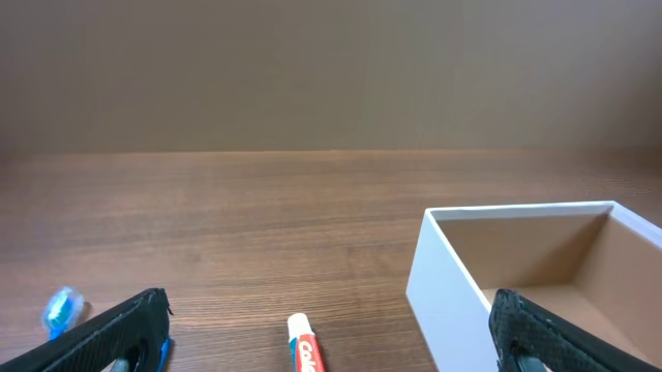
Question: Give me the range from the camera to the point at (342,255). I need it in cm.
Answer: 37.7

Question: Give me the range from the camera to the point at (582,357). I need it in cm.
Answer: 6.2

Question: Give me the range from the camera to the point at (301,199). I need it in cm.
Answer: 47.7

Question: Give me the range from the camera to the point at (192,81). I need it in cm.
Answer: 53.7

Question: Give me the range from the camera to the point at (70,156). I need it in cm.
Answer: 56.1

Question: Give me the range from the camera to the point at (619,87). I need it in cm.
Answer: 64.8

